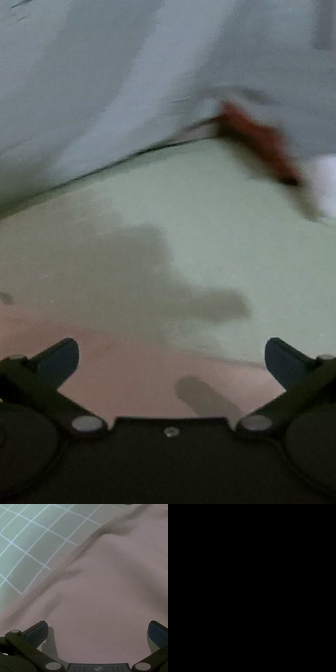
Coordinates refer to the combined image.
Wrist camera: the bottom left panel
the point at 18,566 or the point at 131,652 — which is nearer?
the point at 131,652

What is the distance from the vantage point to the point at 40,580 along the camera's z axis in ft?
0.613

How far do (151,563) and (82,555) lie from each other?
3.63 inches

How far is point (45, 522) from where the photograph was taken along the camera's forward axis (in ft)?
0.710

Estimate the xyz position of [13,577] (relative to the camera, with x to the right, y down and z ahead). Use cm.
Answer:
(-9.9, -1.4, 19.2)

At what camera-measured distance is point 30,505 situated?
233mm

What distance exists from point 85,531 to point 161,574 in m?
0.120

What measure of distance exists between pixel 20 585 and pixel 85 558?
0.303 ft

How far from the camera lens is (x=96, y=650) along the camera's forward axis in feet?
0.508

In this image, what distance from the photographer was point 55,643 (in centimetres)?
15.9

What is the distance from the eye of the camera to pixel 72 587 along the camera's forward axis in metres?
0.181

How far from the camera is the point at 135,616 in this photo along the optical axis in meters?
0.164

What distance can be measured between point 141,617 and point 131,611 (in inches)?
0.53

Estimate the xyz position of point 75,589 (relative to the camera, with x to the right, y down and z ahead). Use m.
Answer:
(-0.011, 0.001, 0.180)

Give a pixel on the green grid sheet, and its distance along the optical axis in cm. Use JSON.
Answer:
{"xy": [7, 552], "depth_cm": 20.6}

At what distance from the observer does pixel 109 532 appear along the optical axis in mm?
202

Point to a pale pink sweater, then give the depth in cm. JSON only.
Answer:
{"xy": [139, 570], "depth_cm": 18.2}

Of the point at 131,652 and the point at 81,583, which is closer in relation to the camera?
the point at 131,652
